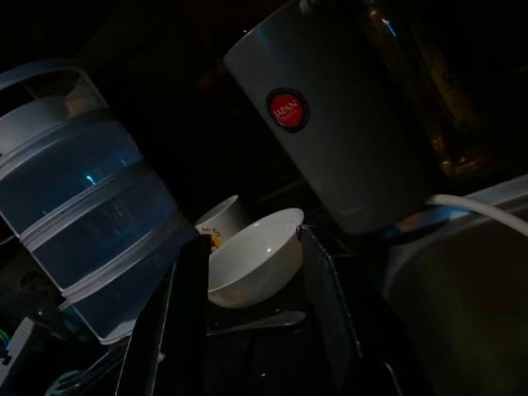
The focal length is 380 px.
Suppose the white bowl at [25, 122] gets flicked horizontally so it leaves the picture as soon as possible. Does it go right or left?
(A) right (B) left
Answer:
B
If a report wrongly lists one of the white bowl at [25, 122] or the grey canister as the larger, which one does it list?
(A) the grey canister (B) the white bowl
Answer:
B
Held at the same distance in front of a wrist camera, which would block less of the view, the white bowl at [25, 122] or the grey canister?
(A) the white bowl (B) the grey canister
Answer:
A
